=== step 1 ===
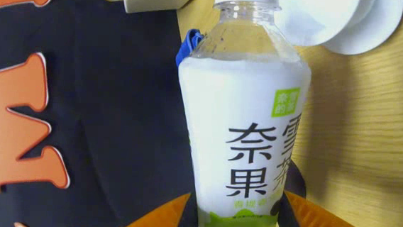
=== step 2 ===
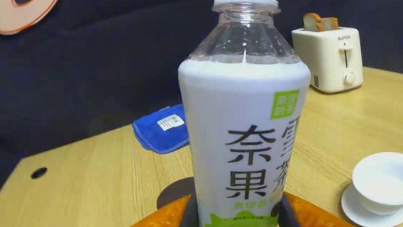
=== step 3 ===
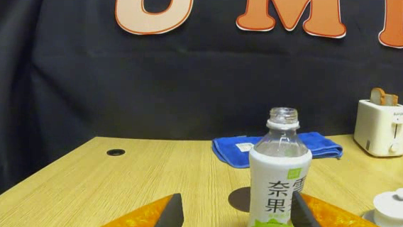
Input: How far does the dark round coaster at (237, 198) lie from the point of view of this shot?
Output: 0.403 m.
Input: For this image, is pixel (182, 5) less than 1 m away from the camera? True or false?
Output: True.
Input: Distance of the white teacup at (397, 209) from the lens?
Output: 0.197 m.
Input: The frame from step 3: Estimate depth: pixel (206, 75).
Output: 0.698 m.
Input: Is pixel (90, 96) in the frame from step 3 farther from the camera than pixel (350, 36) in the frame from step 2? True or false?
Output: True.
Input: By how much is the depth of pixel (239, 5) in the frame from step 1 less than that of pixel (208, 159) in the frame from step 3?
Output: 0.510 m.
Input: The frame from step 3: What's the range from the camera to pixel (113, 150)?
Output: 0.664 m.
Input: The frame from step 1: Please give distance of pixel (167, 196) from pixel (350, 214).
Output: 0.508 m.
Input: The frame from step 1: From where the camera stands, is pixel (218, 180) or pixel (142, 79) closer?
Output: Pixel (218, 180).
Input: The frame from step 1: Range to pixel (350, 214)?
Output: 0.178 m.
